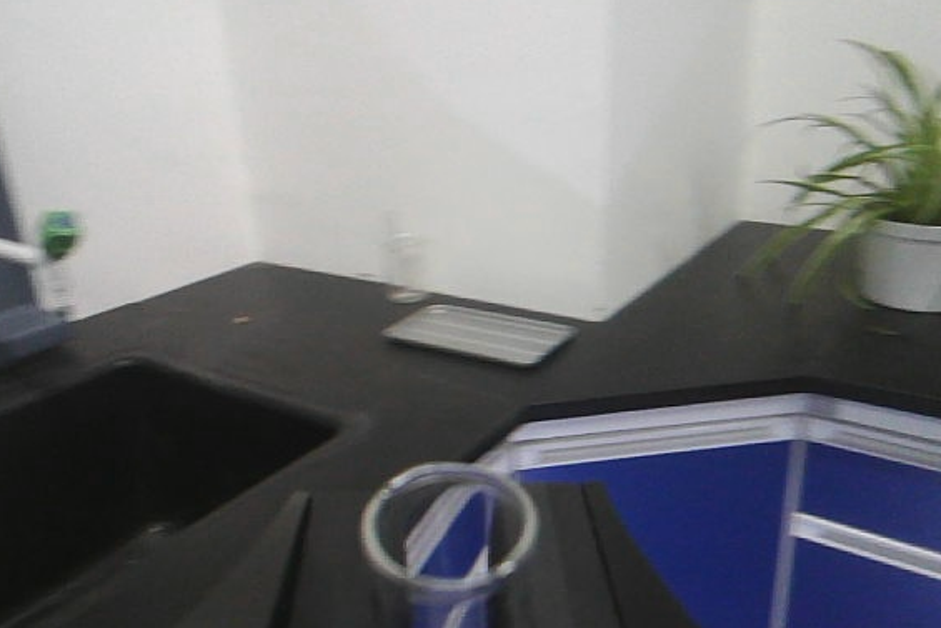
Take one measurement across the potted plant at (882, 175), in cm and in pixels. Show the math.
Actual size ≈ 33.4 cm
Edges: (863, 295), (903, 55)
Apparent size = √((903 − 863)² + (295 − 55)²) = 243 px
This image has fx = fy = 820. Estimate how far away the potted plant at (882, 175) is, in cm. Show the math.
Depth = focal length × actual size / apparent size = 820 × 33.4 / 243 = 112.7 cm
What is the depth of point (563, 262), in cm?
118.5
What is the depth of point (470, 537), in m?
0.11
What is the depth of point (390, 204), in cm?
133.2
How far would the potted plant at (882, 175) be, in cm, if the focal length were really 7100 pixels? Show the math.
Depth = focal length × actual size / apparent size = 7100 × 33.4 / 243 = 975.9 cm
